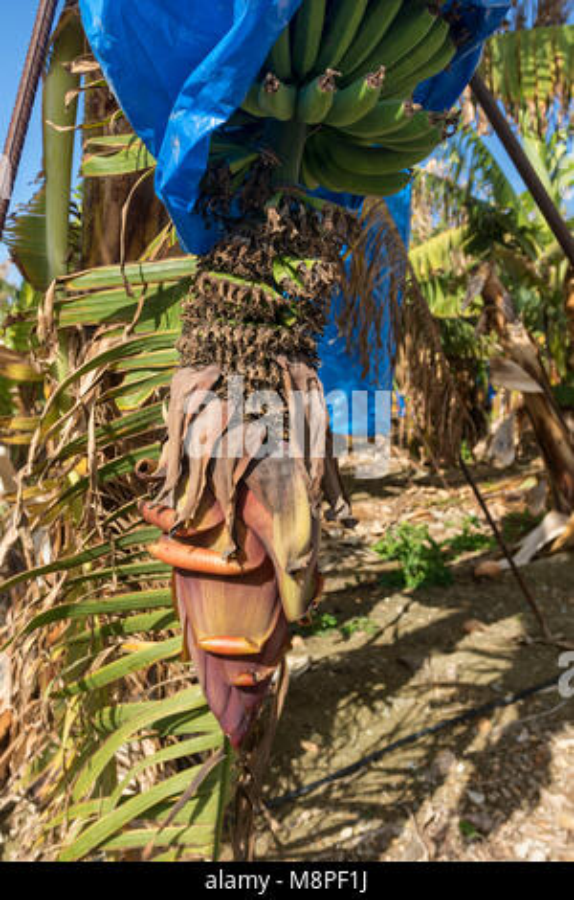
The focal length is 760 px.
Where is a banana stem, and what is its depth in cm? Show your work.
Location: (287, 148)
Edges: (286, 123), (287, 182)
Size in pixels = √((287 - 286)² + (182 - 123)²) = 59 px
True size ≈ 7.1 cm
Depth = focal length · true size / size in pixels = 760 · 7.1 / 59 = 91.5 cm
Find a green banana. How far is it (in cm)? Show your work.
Location: (366, 157)
Edges: (316, 150), (419, 161)
Size in pixels = √((419 - 316)² + (161 - 150)²) = 104 px
True size ≈ 13.5 cm
Depth = focal length · true size / size in pixels = 760 · 13.5 / 104 = 98.7 cm
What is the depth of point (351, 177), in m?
1.01
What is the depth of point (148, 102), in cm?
86.2
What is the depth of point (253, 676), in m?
0.86
